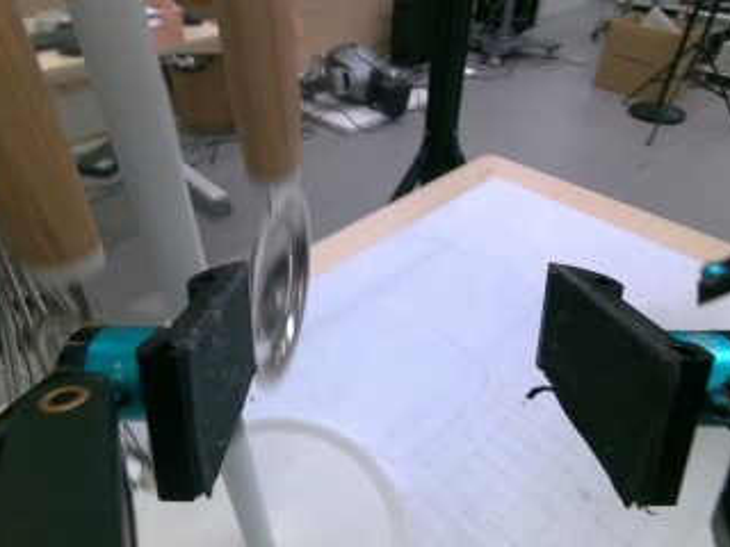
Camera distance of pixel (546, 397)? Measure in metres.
0.452 m
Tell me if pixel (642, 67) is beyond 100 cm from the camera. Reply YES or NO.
YES
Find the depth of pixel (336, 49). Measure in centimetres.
256.1 cm
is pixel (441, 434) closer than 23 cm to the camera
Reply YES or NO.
NO
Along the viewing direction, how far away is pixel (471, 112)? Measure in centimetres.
259.2 cm
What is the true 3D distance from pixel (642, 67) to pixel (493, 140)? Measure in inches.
41.7 in
